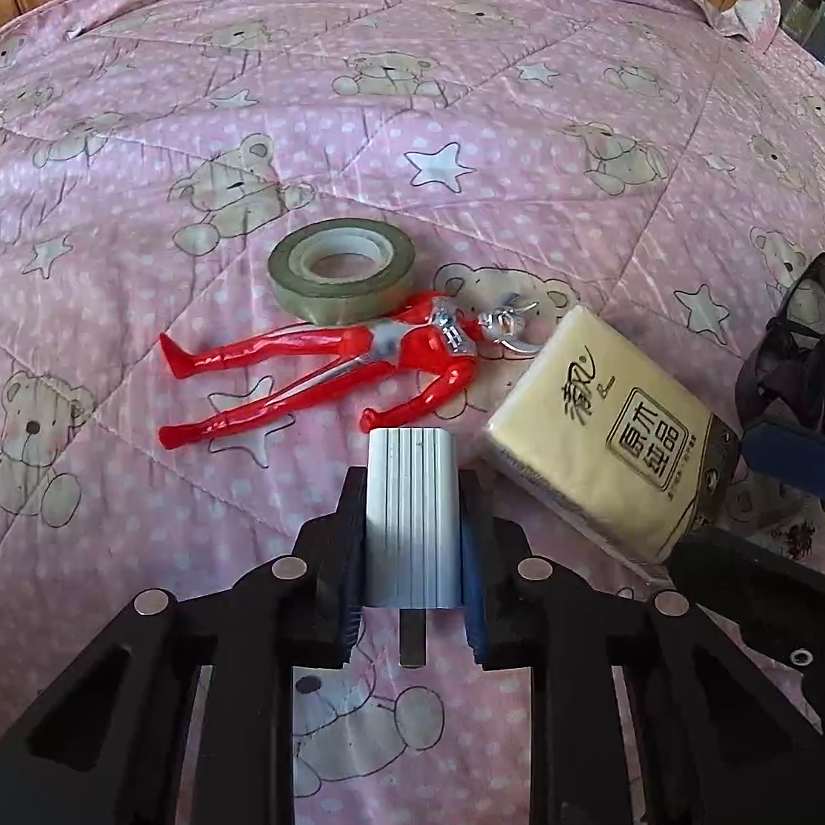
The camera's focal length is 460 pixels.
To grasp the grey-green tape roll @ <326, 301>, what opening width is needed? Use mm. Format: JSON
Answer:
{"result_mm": 46}
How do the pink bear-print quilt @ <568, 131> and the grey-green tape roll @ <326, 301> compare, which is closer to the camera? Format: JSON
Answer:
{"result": "grey-green tape roll"}
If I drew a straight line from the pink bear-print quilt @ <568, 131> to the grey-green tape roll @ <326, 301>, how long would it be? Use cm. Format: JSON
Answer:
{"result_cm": 16.1}
